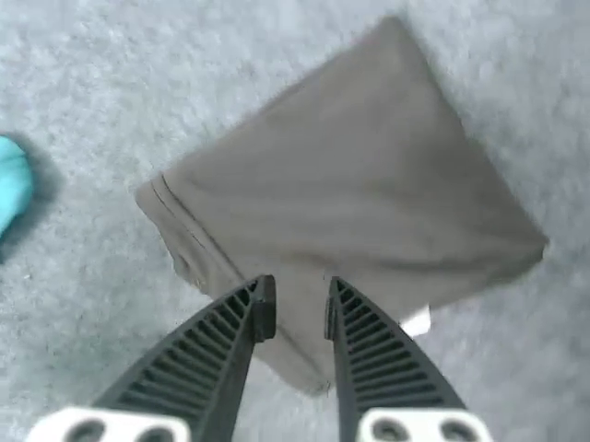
1. Tell me how far into the scene the spot at (481, 282) sits, measured from the camera. Reply in plain English.
Roughly 235 mm.
2. Tell me how far into the scene the spot at (35, 354) sits, measured from the camera. Reply in plain English.
Roughly 287 mm.
3. Tell me how far into the scene the spot at (394, 86) sits, measured from the camera. Reply in plain English.
Roughly 234 mm.
4. Tell me how far into the scene the spot at (255, 324) sits, measured from the camera. Reply in plain English.
Roughly 121 mm.
5. Tell me how far into the scene the spot at (204, 253) sits, measured from the camera. Reply in plain English.
Roughly 260 mm.
6. Tell me how far into the scene the spot at (343, 309) sits, measured from the camera. Reply in plain English.
Roughly 117 mm.
7. At what distance from the camera does the spot at (471, 25) appear? Reply in plain English.
Its depth is about 225 mm.
